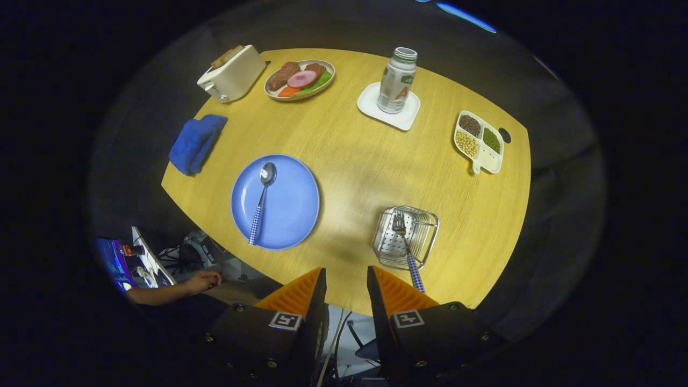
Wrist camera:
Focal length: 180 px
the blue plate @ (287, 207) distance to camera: 13 inches
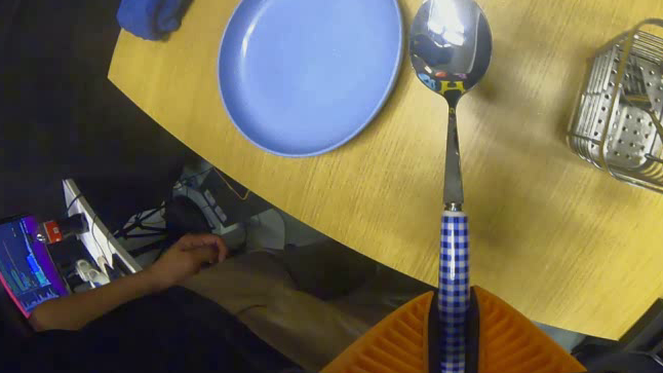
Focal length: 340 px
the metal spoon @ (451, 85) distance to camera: 6 inches
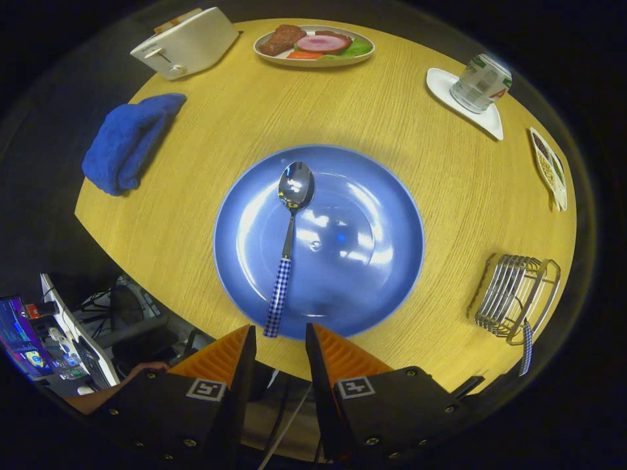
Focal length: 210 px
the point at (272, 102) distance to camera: 9 inches
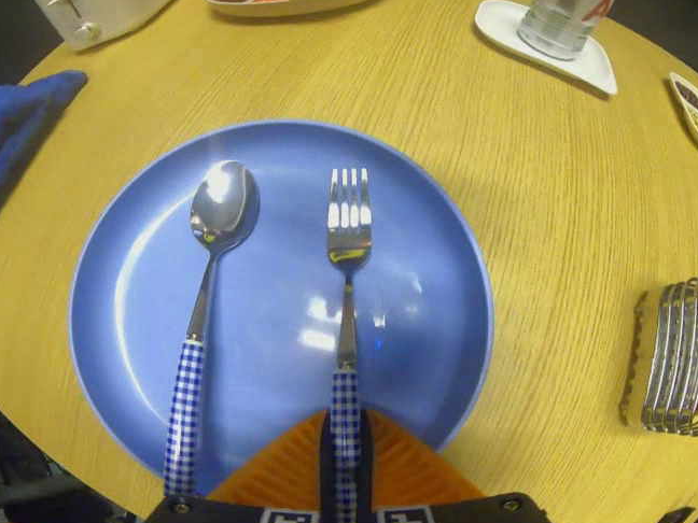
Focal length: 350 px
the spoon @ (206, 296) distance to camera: 6 inches
